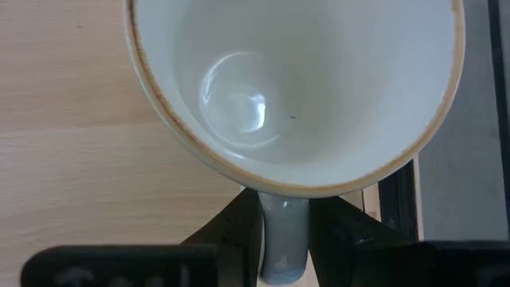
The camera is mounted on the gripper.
I need to move sideways to line up with the mug at (300, 88), and the move is 11 millimetres to the right.
The distance separating the handle at (284, 210) from the fingertips is 25 millimetres.
